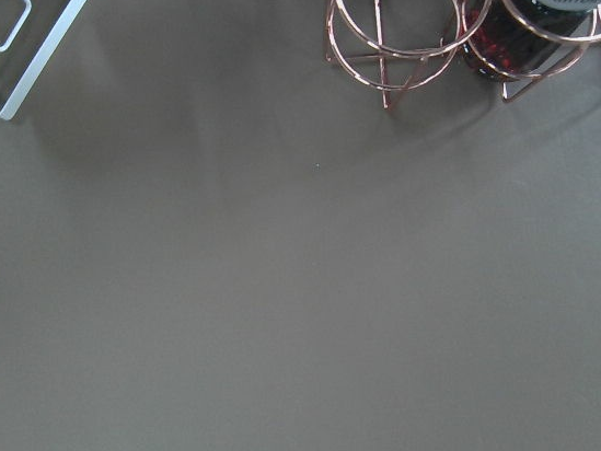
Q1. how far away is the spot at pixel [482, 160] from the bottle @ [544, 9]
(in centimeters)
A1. 13.2 centimeters

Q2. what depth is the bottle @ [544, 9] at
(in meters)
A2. 0.270 meters

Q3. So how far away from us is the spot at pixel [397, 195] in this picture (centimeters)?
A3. 38.5 centimeters

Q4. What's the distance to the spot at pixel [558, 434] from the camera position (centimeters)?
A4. 37.4 centimeters

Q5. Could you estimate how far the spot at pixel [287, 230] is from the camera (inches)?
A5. 15.2 inches

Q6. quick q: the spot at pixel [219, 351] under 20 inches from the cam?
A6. yep

